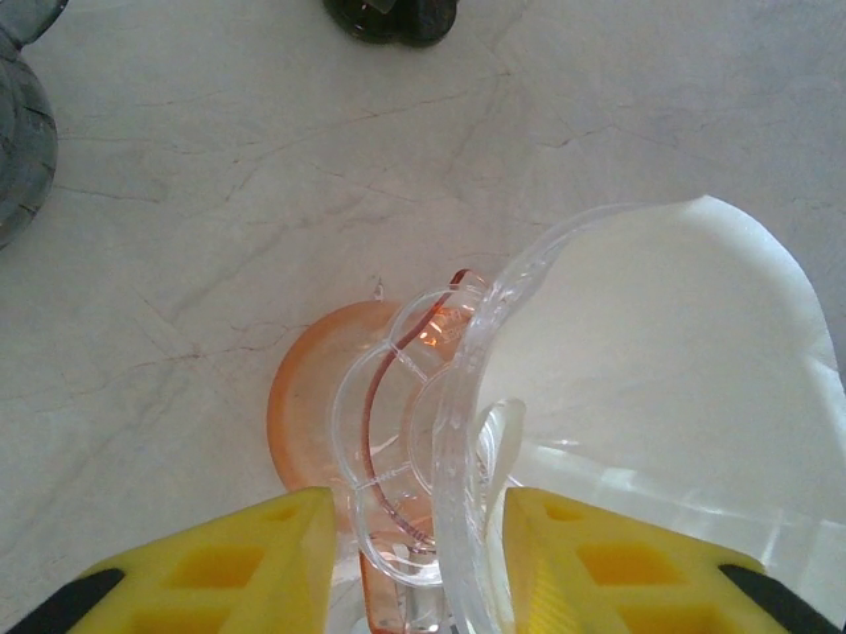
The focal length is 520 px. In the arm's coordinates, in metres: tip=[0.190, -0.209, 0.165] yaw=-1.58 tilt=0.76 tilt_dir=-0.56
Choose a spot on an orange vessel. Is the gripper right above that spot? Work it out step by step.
Orange vessel: pixel (298, 411)
Going straight down, the gripper lands at: (261, 453)
Gap right in the picture ~ 0.015 m
Gap up in the picture ~ 0.018 m
Picture right, in the arm's axes = (cos(yaw), sin(yaw)) = (cos(-1.58), sin(-1.58)) = (-0.009, -1.000)
Picture up, in the arm's axes = (-sin(yaw), cos(yaw)) = (1.000, -0.009)
Move = gap right * picture right + gap up * picture up = 0.015 * (-0.009, -1.000) + 0.018 * (1.000, -0.009) = (0.018, -0.015) m
New position = tip + move = (0.190, -0.209) + (0.018, -0.015) = (0.208, -0.224) m
Length of the move = sqrt(0.018**2 + (-0.015)**2) = 0.023 m
Lined up (within 0.02 m)? 0.023 >= 0.02, so no
